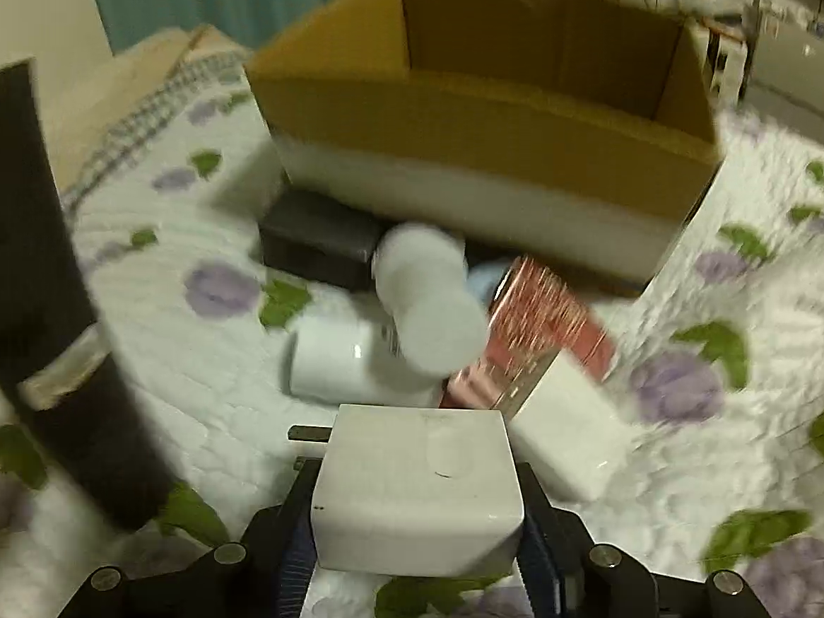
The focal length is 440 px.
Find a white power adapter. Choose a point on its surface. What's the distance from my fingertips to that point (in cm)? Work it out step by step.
Where the fingertips would meet: pixel (421, 478), depth ≈ 12.9 cm
White power adapter: pixel (415, 490), depth ≈ 9.9 cm
Ahead = object depth - fingertip depth = 9.9 - 12.9 = -3.0 cm
Right of the fingertips ≈ -0.1 cm
Down from the fingertips ≈ -0.5 cm
Straight-line distance = √(ahead² + right² + down²) = √((-3.0)² + (-0.1)² + (-0.5)²) = 3.0 cm
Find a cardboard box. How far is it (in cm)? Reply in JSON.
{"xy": [529, 114], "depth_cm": 14.4}
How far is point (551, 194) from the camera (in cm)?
17.5
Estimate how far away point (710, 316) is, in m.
0.187
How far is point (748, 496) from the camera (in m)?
0.136
